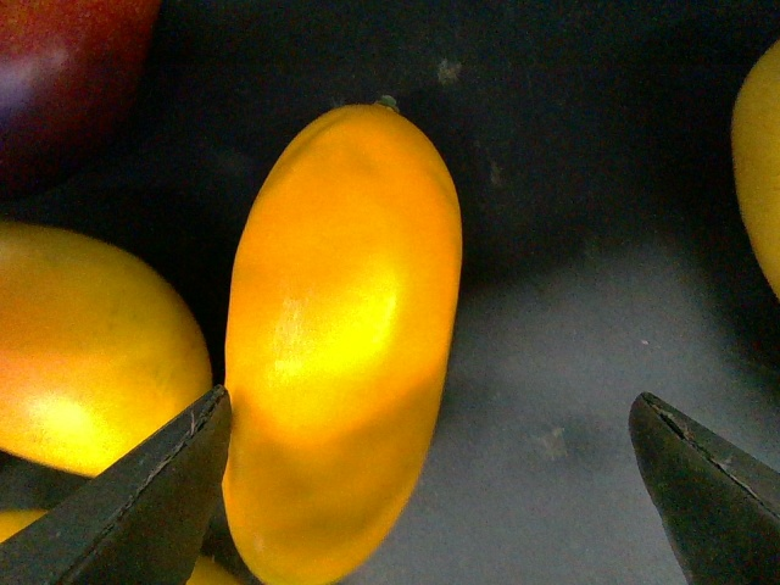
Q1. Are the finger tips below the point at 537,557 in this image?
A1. No.

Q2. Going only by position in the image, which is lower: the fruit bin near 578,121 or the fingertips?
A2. In the image, the fingertips appear lower than the fruit bin near 578,121.

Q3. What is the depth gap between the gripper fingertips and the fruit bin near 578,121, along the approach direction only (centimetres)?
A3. 7.5 centimetres forward.

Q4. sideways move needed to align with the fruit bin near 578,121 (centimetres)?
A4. Looks like 4.8 centimetres right.

